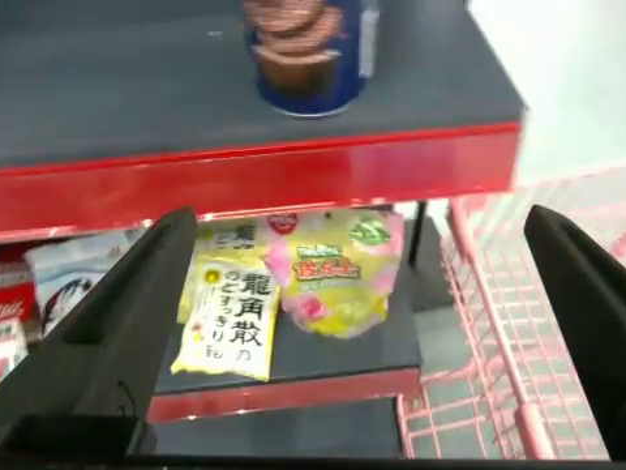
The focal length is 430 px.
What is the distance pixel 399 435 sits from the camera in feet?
2.890

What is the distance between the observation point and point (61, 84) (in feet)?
0.890

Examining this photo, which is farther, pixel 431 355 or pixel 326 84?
pixel 431 355

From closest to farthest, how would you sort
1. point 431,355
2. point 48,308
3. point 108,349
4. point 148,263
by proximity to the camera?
1. point 108,349
2. point 148,263
3. point 48,308
4. point 431,355

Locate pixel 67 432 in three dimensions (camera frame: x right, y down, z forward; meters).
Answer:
(-0.036, 0.029, 0.063)

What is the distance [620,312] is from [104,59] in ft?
1.033

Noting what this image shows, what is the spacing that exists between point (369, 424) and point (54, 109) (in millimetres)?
845

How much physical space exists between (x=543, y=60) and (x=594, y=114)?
0.329 metres

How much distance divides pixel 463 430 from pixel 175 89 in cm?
94.7

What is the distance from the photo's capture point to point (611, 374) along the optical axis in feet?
0.271

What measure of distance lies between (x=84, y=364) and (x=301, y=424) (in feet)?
2.999

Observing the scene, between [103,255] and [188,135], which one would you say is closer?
[188,135]

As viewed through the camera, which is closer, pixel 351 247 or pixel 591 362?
pixel 591 362

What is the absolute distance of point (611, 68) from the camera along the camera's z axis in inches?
66.18

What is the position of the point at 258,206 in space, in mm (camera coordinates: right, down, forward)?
(-31, -16, 250)

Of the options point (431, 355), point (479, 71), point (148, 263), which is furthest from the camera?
point (431, 355)

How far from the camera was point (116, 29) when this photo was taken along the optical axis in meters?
0.311

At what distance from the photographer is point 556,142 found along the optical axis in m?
1.505

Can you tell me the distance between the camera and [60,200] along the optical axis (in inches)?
9.28

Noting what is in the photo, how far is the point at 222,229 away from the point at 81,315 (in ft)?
2.005

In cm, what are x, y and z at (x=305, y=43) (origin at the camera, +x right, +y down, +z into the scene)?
(-0.3, -9.1, 20.3)

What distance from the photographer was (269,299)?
63.0 cm

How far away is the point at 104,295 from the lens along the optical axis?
88mm
